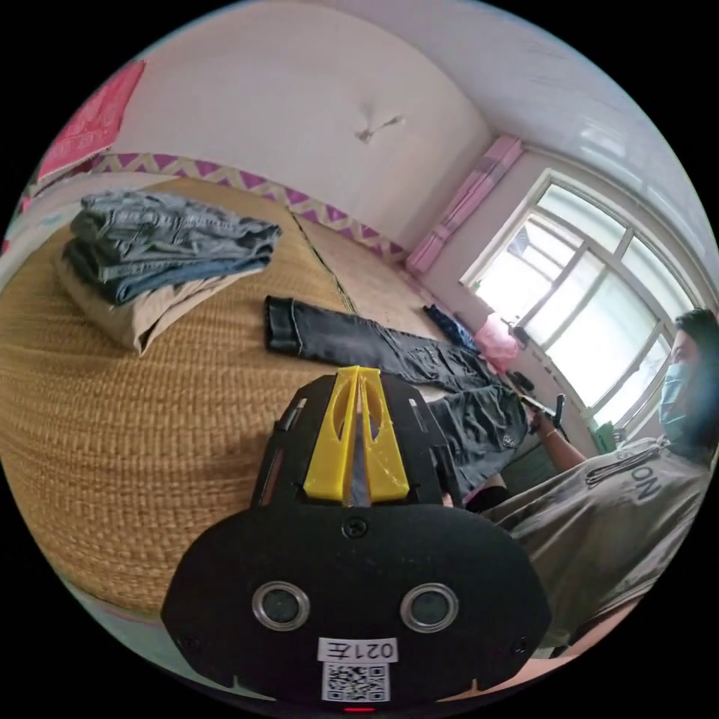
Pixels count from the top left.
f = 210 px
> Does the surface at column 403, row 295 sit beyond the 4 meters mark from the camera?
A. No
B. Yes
A
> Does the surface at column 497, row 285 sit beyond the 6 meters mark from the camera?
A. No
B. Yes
A
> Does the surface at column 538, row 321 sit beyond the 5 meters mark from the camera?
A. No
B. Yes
A
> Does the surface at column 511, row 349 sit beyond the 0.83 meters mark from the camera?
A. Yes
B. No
A
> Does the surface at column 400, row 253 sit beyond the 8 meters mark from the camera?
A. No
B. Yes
A
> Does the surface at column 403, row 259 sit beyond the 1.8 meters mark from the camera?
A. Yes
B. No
A
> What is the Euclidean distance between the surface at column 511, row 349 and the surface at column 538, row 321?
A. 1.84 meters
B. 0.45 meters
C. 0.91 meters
C
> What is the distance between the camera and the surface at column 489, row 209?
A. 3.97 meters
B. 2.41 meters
B
